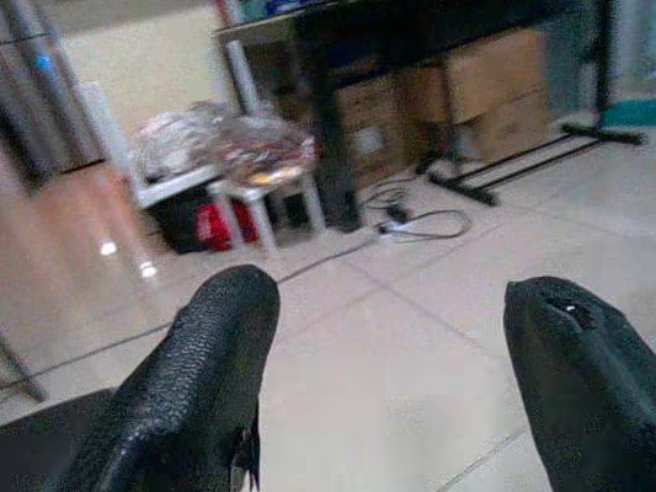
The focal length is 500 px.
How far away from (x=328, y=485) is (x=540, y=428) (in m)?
0.884

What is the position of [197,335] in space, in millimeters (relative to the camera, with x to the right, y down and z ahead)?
(-18, 12, 70)

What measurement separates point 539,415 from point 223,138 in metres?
1.563

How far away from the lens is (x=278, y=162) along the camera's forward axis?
1.540 meters

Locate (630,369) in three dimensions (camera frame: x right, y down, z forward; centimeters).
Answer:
(3.9, 1.6, 6.3)

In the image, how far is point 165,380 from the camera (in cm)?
6.3

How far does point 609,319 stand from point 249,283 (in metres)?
0.054

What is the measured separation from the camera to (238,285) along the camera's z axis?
8.1 centimetres

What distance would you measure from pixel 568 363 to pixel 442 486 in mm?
853

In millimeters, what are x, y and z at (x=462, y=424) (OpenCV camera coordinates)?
(248, 329, 908)

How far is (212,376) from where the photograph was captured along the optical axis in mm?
68

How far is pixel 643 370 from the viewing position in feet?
0.205

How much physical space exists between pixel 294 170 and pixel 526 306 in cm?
147.7

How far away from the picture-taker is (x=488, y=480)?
0.808 m

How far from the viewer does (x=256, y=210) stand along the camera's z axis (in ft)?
5.152

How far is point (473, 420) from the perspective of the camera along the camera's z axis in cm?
91.0

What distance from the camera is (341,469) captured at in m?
0.895

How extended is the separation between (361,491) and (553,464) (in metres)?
0.859
